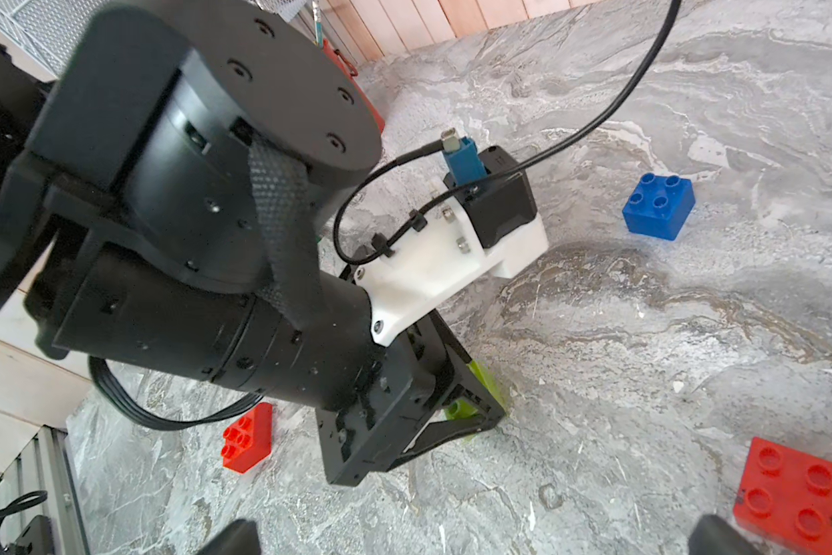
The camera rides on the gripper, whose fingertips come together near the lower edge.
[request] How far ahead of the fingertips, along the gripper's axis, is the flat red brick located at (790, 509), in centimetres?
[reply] 5.8
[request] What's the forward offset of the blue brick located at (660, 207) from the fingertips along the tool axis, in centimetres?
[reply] 20.6
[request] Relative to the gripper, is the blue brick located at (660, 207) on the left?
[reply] no
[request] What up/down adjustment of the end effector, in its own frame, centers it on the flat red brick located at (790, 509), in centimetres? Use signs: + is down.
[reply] 6.0
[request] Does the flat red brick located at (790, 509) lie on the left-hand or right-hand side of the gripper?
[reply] right
